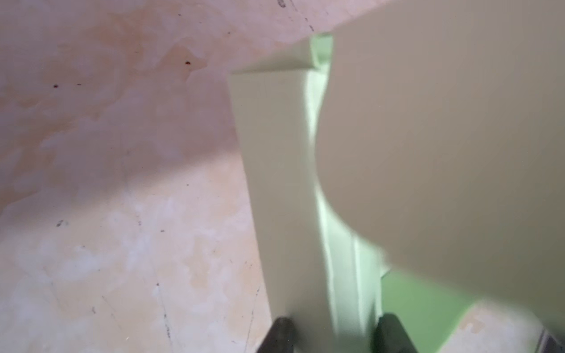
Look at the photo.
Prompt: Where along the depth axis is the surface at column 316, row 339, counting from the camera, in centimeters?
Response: It's roughly 8.6 cm from the lens.

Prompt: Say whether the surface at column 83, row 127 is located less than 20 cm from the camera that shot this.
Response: no

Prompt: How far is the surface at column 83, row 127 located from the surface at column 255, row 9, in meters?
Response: Approximately 0.198 m.

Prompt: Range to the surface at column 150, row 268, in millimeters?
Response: Its depth is about 238 mm.

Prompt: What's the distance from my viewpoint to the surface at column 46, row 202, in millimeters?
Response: Somewhere near 225 mm.

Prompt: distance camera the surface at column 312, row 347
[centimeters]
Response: Close to 9.0 cm.

